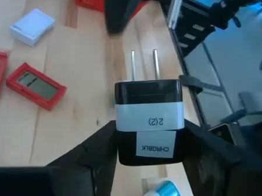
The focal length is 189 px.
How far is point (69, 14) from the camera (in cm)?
34.5
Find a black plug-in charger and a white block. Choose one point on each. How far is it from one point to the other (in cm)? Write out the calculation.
Black plug-in charger: at (149, 118), depth ≈ 8.7 cm
White block: at (32, 26), depth ≈ 27.3 cm
Difference in the image plane ≈ 18.8 cm
Depth difference = 27.3 - 8.7 = 18.6 cm
Distance = √(difference in the image plane² + depth difference²) = √(18.8² + 18.6²) = 26.4 cm
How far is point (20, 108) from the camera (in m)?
0.22
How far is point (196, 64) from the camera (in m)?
2.01
